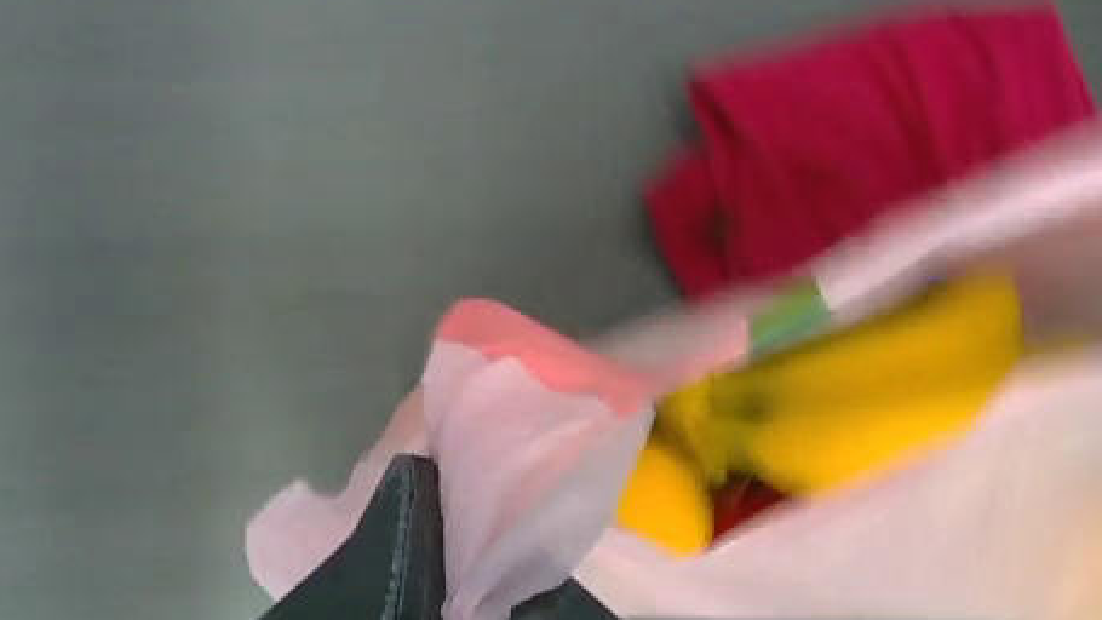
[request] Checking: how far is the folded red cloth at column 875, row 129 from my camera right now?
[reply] 46.6 cm
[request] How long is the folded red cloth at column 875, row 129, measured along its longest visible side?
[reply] 21.6 cm
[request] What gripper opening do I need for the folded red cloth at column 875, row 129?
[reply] 9.2 cm
